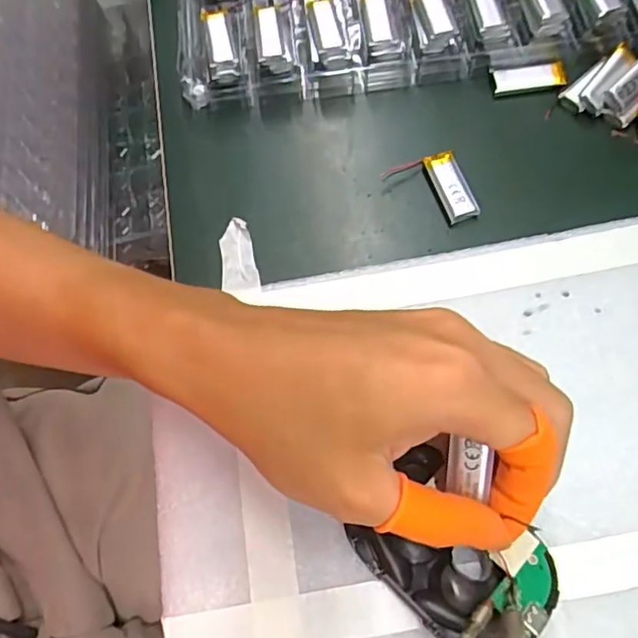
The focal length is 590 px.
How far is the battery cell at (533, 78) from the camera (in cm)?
33.3
